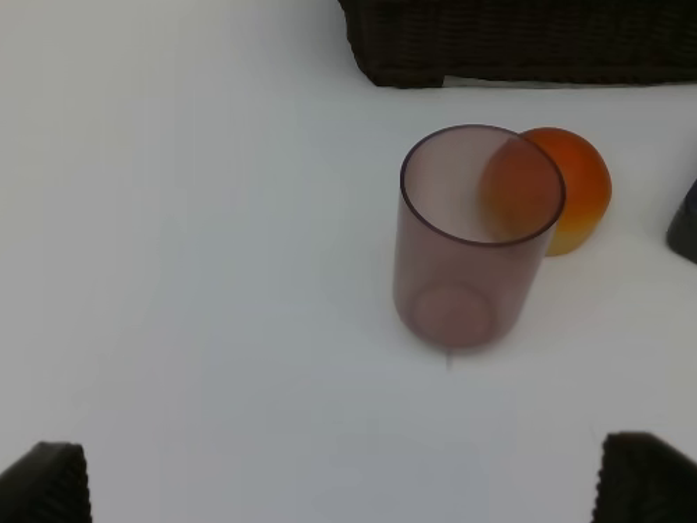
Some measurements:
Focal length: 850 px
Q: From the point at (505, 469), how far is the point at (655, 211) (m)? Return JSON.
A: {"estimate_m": 0.182}
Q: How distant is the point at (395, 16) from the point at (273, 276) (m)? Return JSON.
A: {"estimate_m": 0.159}
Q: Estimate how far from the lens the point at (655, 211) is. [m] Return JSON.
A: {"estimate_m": 0.486}
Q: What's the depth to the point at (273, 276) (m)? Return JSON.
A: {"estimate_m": 0.455}
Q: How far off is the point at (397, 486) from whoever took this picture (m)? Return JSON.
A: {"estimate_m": 0.391}
